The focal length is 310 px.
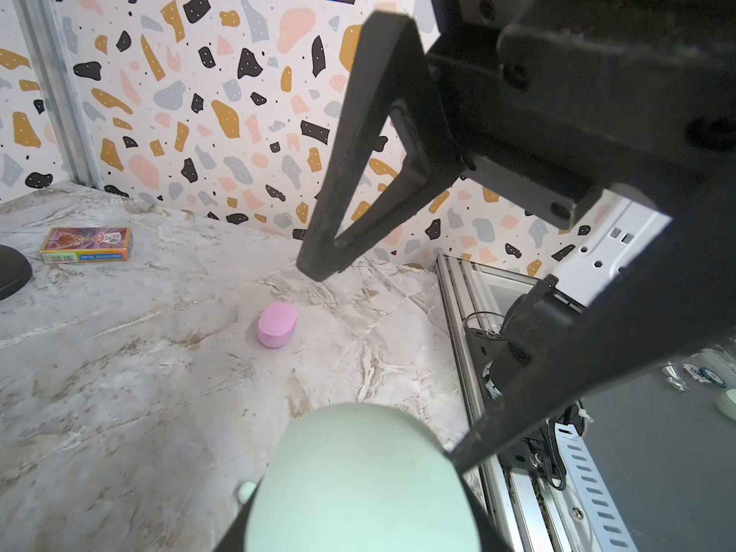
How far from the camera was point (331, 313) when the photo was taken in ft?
1.455

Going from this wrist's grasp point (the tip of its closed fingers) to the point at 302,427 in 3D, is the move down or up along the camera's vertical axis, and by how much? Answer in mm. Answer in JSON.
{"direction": "up", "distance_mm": 19}

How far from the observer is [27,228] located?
0.432 meters

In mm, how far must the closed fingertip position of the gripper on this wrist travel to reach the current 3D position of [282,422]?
240

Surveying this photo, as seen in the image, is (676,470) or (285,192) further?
(285,192)

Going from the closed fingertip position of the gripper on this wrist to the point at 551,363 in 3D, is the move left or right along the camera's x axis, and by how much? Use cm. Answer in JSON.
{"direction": "right", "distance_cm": 3.9}

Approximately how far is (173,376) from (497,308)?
0.501 meters

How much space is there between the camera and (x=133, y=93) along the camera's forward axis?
544 millimetres

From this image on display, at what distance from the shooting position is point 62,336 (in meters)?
0.315

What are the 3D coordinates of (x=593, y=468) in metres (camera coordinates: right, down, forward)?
(0.253, 0.202, 0.344)

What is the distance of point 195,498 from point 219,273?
0.948ft

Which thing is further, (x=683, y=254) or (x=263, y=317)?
(x=263, y=317)

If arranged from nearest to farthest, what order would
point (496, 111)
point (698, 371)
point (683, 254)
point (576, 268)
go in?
point (683, 254)
point (496, 111)
point (576, 268)
point (698, 371)

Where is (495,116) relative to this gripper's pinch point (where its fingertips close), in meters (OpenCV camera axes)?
(0.047, -0.106, 0.018)

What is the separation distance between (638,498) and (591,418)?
0.089 metres

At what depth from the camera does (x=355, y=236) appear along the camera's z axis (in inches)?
4.87

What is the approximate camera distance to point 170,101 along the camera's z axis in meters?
0.551

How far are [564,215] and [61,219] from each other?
650 millimetres

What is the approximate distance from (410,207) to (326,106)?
1.605ft

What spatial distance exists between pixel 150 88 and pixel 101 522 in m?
0.605

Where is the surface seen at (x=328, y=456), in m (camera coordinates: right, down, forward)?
(-0.009, 0.039, 0.069)

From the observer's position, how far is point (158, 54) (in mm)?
517

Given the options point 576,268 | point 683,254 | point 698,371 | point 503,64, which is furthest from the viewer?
point 698,371

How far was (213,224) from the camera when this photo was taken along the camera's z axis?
555 millimetres

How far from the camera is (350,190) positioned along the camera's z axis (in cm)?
10.7

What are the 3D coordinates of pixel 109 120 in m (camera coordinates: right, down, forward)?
(-0.475, -0.267, 0.566)
